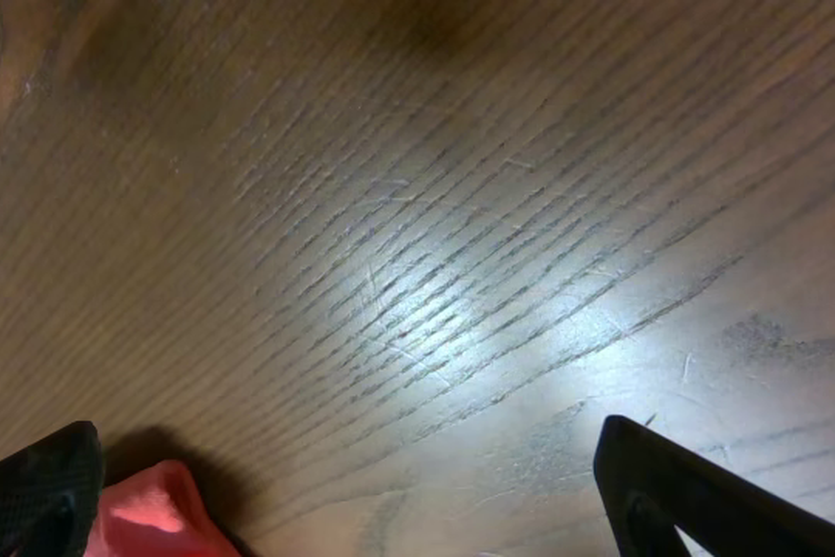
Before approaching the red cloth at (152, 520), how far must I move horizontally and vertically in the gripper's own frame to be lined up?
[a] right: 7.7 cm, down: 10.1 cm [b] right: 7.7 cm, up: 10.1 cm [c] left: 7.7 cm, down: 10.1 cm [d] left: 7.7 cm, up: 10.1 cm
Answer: c
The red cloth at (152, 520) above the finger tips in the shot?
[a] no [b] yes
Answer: a
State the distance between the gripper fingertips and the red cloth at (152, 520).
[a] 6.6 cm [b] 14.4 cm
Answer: b
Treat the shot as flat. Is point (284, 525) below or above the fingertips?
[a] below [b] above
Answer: a
